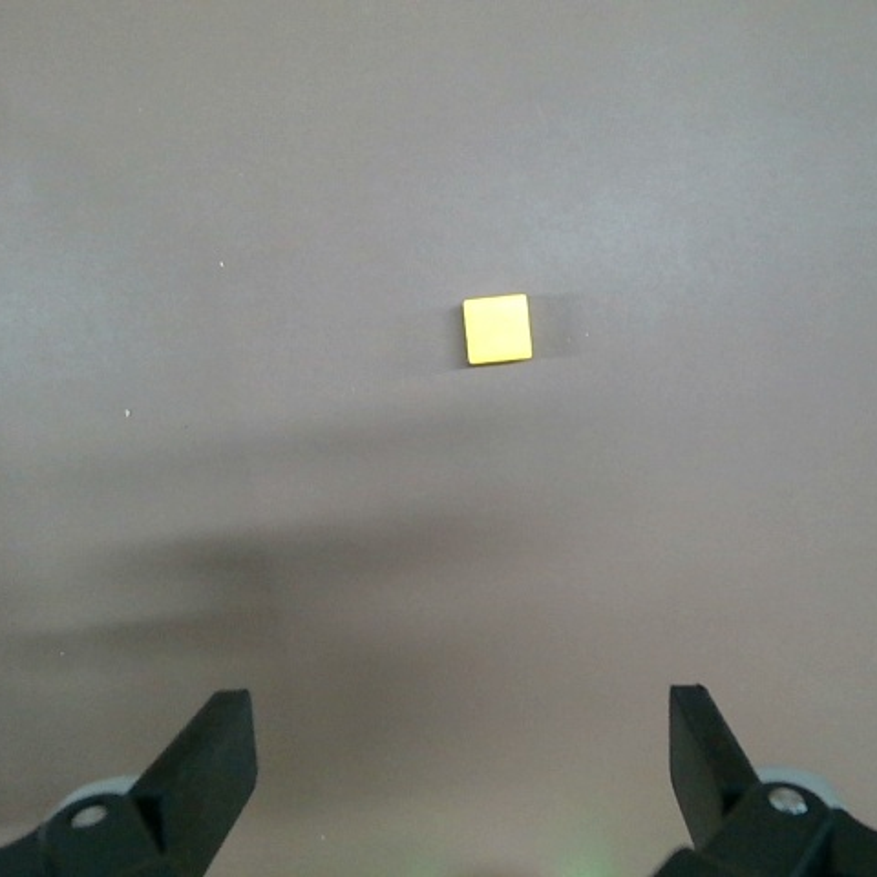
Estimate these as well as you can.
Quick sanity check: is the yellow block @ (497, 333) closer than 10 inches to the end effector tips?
No
